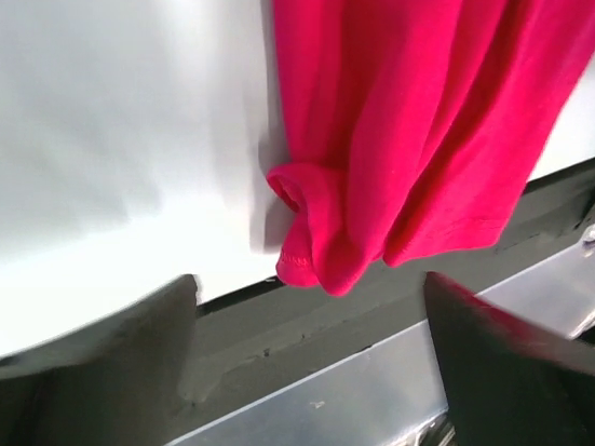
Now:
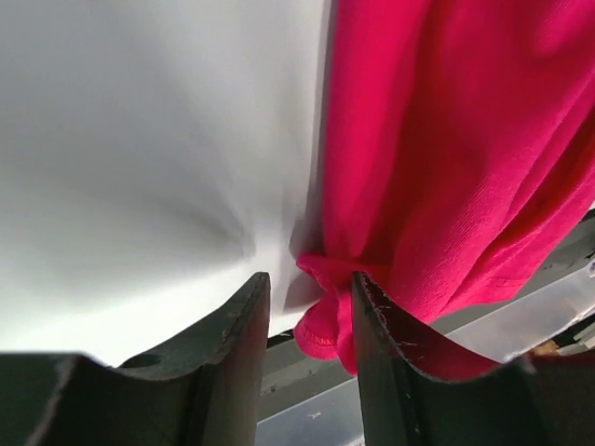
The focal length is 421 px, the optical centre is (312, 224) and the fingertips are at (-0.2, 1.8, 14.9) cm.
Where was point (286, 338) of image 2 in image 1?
[273, 285]
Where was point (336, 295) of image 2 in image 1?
[305, 200]
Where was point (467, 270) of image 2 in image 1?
[418, 164]
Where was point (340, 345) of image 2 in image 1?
[316, 260]
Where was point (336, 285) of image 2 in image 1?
[303, 190]
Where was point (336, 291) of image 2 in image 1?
[304, 195]
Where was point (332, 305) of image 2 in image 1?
[303, 217]
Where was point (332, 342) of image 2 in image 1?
[308, 261]
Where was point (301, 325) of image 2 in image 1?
[281, 253]
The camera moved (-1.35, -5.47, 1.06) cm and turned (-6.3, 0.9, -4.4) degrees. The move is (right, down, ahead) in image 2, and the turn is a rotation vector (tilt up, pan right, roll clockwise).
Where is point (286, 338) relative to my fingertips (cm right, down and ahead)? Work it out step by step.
Same point in image 1: (273, 285)
Lens distortion: small
Corrected for the turn = (273, 285) rotated by (6.3, -0.9, 4.4) degrees = (264, 235)
Parallax in y = 235 - 338 = -103 px
Pixels from centre = 235 - 224 = 11 px
Depth = (focal length · move down - pixels from centre · move ahead) / parallax = (421 · (-5.47) - 11 · 1.06) / (-103) = (-2302.87 - 11.66) / (-103) = -2314.53 / (-103) = 22.5 cm
Right of the camera = (x - centre x) · depth / focal length = (286 - 312) · 22.5 / 421 = -1.4 cm
Down from the camera = (y - centre y) · depth / focal length = (338 - 224) · 22.5 / 421 = 6.1 cm
Offset = (right, down, depth) - fingertips = (-1.4, 6.1, 22.5) - (-0.2, 1.8, 14.9) = (-1.2, 4.3, 7.6) cm
Is that point where the fingertips would close? no
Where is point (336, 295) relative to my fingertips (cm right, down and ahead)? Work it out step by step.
Same point in image 1: (305, 200)
Lens distortion: small
Corrected for the turn = (305, 200) rotated by (6.3, -0.9, 4.4) degrees = (302, 152)
Parallax in y = 152 - 295 = -143 px
Pixels from centre = 152 - 224 = -72 px
Depth = (focal length · move down - pixels from centre · move ahead) / parallax = (421 · (-5.47) - (-72) · 1.06) / (-143) = (-2302.87 - (-76.32)) / (-143) = -2226.55 / (-143) = 15.6 cm
Right of the camera = (x - centre x) · depth / focal length = (336 - 312) · 15.6 / 421 = 0.9 cm
Down from the camera = (y - centre y) · depth / focal length = (295 - 224) · 15.6 / 421 = 2.6 cm
Offset = (right, down, depth) - fingertips = (0.9, 2.6, 15.6) - (-0.2, 1.8, 14.9) = (1.1, 0.8, 0.7) cm
Is that point where the fingertips would close? yes
